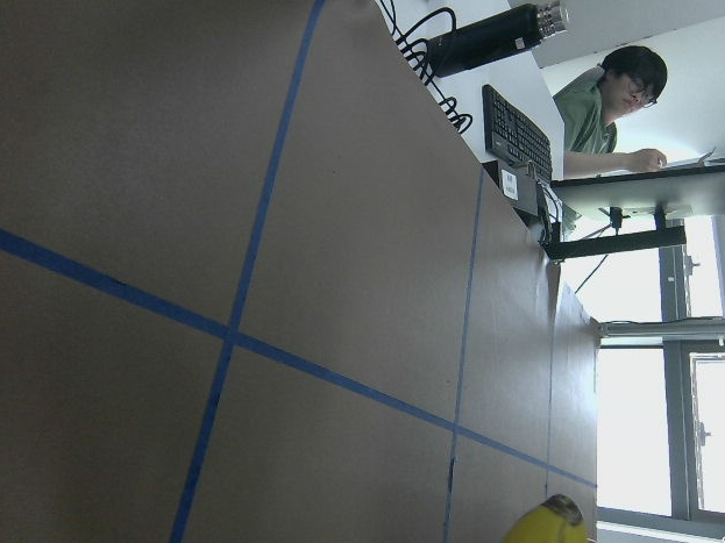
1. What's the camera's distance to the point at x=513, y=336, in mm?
882 millimeters.
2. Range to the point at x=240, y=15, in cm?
About 42.8 centimeters from the camera.
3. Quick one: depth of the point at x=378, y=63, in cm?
Roughly 59.7 centimeters.
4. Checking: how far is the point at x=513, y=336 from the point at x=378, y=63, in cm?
About 49.6 centimeters apart.
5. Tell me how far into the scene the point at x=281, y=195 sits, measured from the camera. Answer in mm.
Roughly 452 millimeters from the viewpoint.
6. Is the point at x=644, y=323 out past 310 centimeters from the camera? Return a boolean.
false
